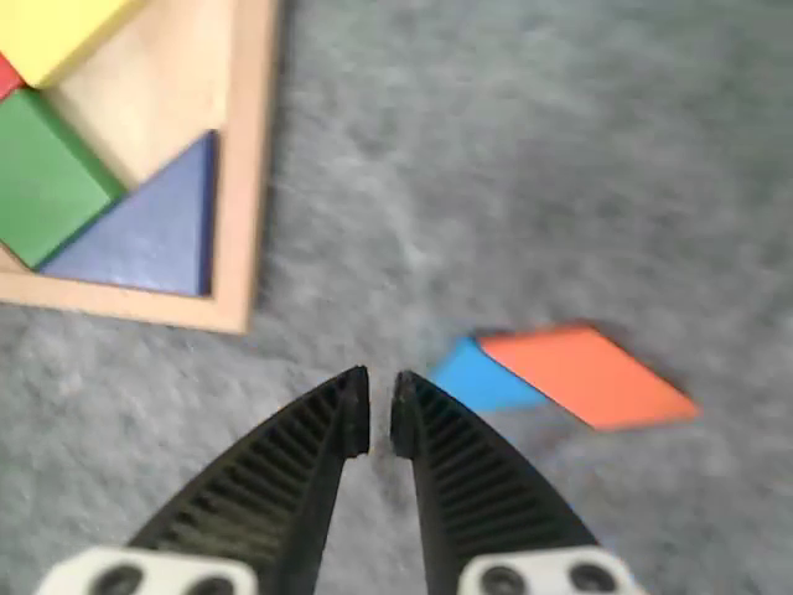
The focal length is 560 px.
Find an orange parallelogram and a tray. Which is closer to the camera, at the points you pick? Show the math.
Orange parallelogram: pixel (582, 373), depth ≈ 17.3 cm
Tray: pixel (254, 149), depth ≈ 15.2 cm
Depths: 15.2 < 17.3
Closer: tray
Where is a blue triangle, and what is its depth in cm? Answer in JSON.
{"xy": [477, 378], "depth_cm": 17.5}
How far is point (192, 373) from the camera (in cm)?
18.2
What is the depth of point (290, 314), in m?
0.176
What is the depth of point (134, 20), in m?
0.146
